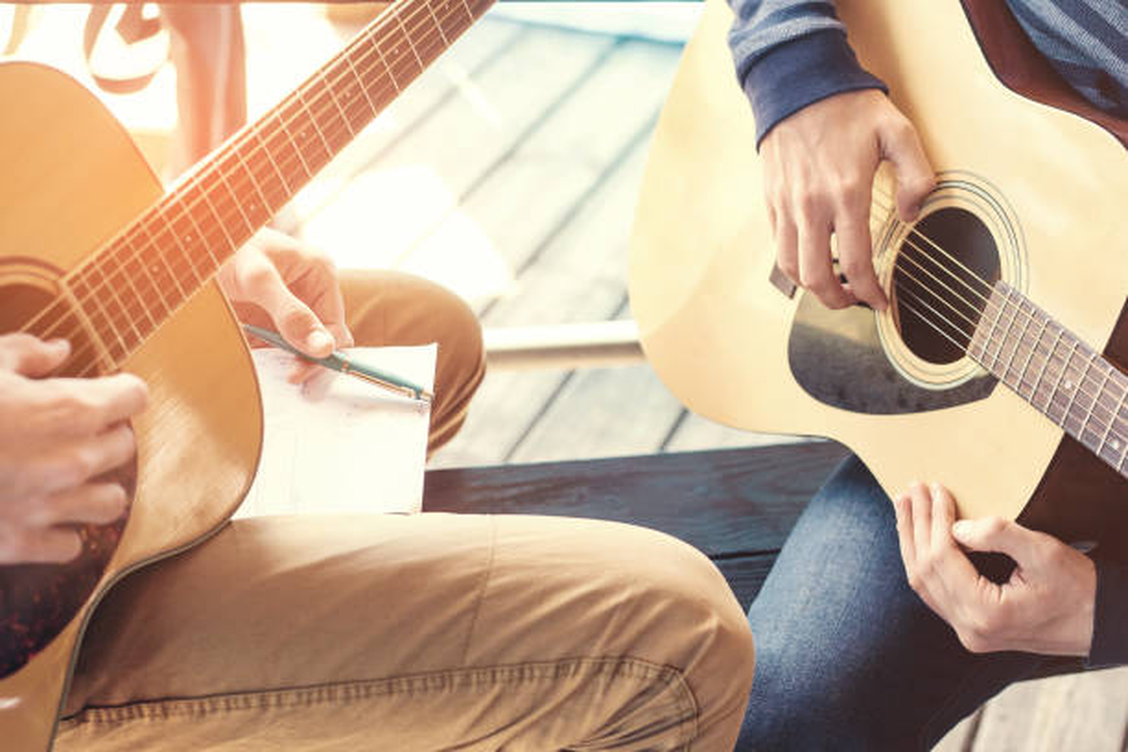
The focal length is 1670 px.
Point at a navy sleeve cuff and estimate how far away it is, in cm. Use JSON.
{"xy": [802, 78], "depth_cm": 118.6}
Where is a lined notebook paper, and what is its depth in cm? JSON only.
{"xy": [341, 437], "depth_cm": 116.9}
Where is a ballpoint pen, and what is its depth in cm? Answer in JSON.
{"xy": [347, 365], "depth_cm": 119.0}
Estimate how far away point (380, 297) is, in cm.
129.7
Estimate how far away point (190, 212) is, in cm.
98.7
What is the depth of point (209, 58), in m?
1.457
